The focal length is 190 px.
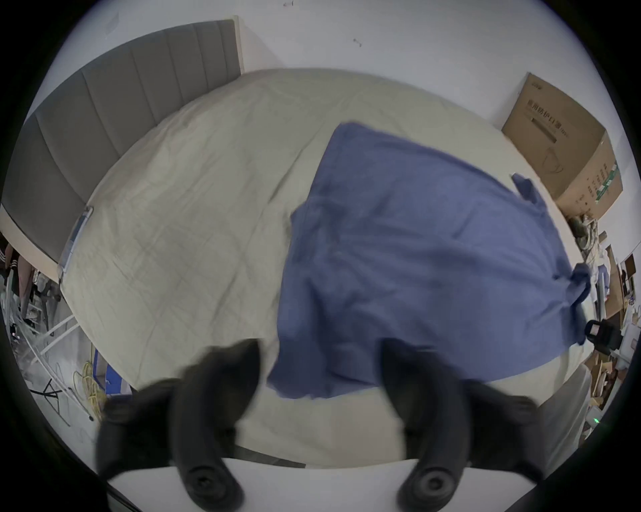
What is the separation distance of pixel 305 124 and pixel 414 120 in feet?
0.872

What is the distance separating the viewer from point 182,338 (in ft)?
0.432

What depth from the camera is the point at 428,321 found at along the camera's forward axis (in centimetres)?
16.1

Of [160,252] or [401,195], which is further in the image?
[401,195]

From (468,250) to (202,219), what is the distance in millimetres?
313

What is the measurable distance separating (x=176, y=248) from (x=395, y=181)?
277 mm

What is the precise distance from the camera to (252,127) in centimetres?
27.4

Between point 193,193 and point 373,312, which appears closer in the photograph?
point 373,312

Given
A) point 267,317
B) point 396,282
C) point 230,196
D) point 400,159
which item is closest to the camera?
point 267,317

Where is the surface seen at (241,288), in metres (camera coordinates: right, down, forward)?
(-0.070, 0.028, 0.157)

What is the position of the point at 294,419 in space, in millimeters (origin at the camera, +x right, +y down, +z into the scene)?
(-23, 139, 121)

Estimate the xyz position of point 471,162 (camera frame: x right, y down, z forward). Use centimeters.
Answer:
(31.5, -19.9, 28.2)

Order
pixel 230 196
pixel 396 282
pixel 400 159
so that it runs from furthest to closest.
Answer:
pixel 400 159, pixel 230 196, pixel 396 282

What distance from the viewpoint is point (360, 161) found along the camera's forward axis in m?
0.237

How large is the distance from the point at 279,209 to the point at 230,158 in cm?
13.4

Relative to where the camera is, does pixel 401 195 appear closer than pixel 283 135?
Yes

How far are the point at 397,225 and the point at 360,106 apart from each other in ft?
1.124

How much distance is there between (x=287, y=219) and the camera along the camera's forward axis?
0.617 ft

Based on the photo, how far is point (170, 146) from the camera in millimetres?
262

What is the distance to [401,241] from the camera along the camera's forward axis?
18.7cm

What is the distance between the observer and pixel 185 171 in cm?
22.3

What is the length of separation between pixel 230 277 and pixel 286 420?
13.8 cm

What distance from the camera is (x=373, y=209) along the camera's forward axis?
201 millimetres
